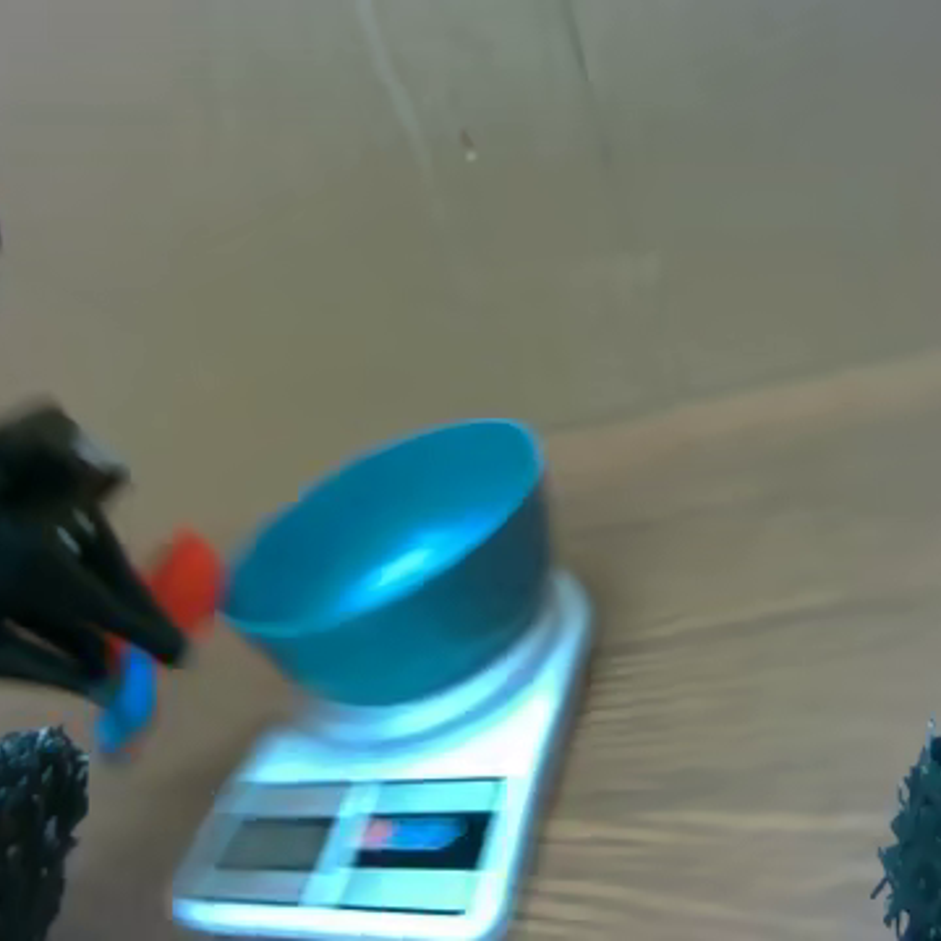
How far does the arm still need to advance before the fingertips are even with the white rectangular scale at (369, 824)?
182 millimeters from the fingertips.
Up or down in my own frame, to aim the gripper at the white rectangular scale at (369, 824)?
Move down.
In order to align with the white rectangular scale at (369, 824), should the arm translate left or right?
From what I can see, left.
